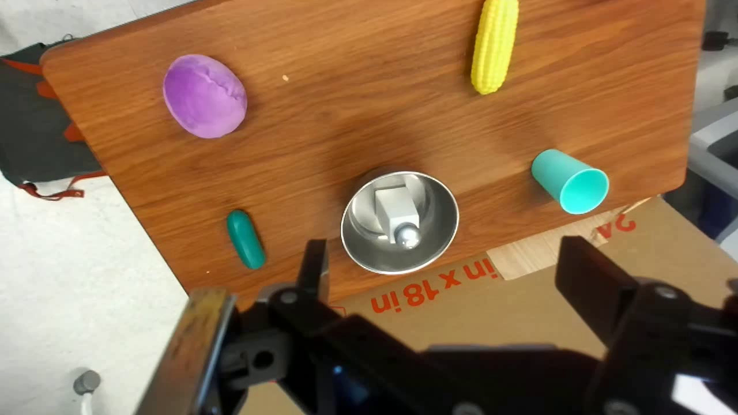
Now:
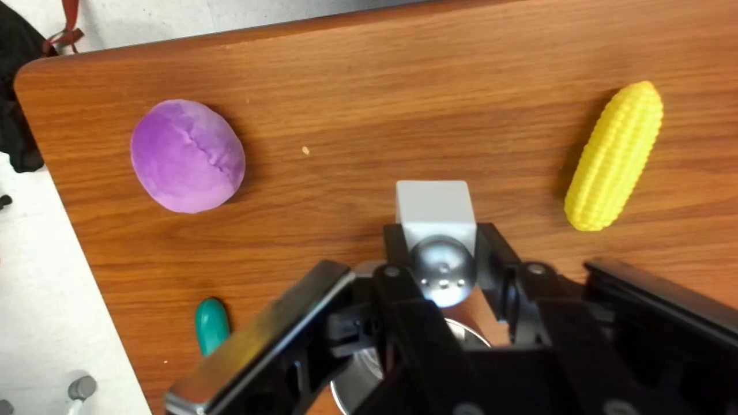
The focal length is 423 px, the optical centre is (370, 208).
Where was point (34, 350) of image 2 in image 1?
[25, 361]
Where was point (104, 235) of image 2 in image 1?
[140, 179]
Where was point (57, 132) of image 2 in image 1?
[87, 103]
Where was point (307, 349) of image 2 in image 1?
on the gripper
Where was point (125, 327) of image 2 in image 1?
[171, 251]
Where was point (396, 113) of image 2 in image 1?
[345, 36]
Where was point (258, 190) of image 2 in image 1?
[256, 116]
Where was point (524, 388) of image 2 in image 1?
on the gripper
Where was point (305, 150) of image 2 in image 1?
[285, 77]
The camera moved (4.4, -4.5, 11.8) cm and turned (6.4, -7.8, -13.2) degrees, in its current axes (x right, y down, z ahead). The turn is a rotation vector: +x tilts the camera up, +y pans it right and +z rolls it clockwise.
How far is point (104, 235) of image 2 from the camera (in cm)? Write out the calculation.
Match in image 1: (140, 179)
Lens distortion: small
Corrected for the turn = (140, 179) rotated by (-6.4, 7.8, 13.2) degrees = (217, 184)
Parallax in x = 217 - 104 = 113 px
Pixels from centre = 217 - 370 = -153 px
Depth = (focal length * move right - pixels from centre * move ahead) / parallax = (423 * 4.4 - (-153) * 11.8) / 113 = (1861.2 - (-1805.4)) / 113 = 3666.6 / 113 = 32.4 cm
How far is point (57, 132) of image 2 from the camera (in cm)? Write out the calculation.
Match in image 1: (87, 103)
Lens distortion: small
Corrected for the turn = (87, 103) rotated by (-6.4, 7.8, 13.2) degrees = (192, 108)
Parallax in x = 192 - 57 = 135 px
Pixels from centre = 192 - 370 = -178 px
Depth = (focal length * move right - pixels from centre * move ahead) / parallax = (423 * 4.4 - (-178) * 11.8) / 135 = (1861.2 - (-2100.4)) / 135 = 3961.6 / 135 = 29.3 cm
